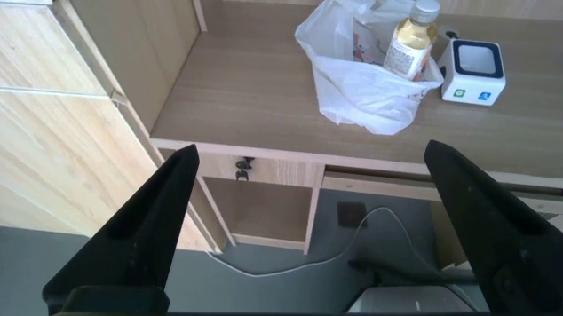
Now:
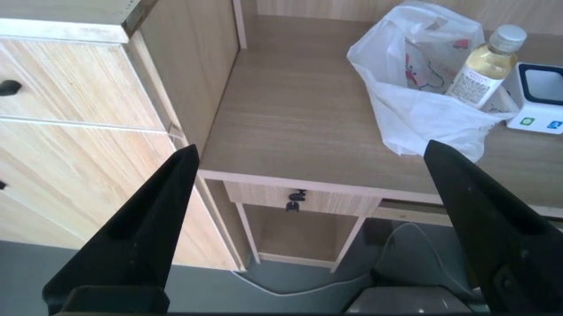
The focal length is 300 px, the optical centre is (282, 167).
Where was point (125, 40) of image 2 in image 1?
[49, 2]
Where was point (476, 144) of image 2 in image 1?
[403, 110]
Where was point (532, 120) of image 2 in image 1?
[463, 91]
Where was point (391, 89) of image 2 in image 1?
[327, 61]
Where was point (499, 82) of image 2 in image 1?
[421, 52]
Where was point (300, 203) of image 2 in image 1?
[248, 172]
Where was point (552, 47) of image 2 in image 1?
[497, 29]
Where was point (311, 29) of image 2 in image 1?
[270, 14]
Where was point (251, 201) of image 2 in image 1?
[208, 174]
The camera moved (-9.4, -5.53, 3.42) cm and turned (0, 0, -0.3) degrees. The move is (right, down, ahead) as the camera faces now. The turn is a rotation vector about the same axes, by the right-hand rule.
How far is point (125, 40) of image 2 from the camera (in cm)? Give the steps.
Match in image 1: (49, 2)
Lens distortion: small
Without the rotation = (49, 2) rotated by (0, 0, 0.3) degrees = (50, 1)
Shift in x = 50 - 125 = -75 px
Pixels from centre = 50 - 282 = -232 px
Depth = (focal length * move right - pixels from centre * move ahead) / shift = (300 * (-9.4) - (-232) * 3.42) / (-75) = (-2820 - (-793.44)) / (-75) = -2026.56 / (-75) = 27.0 cm
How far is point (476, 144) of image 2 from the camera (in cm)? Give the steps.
Match in image 1: (403, 110)
Lens distortion: small
Without the rotation = (403, 110) rotated by (0, 0, 0.3) degrees = (403, 111)
Shift in x = 403 - 476 = -73 px
Pixels from centre = 403 - 282 = 121 px
Depth = (focal length * move right - pixels from centre * move ahead) / shift = (300 * (-9.4) - 121 * 3.42) / (-73) = (-2820 - 413.82) / (-73) = -3233.82 / (-73) = 44.3 cm
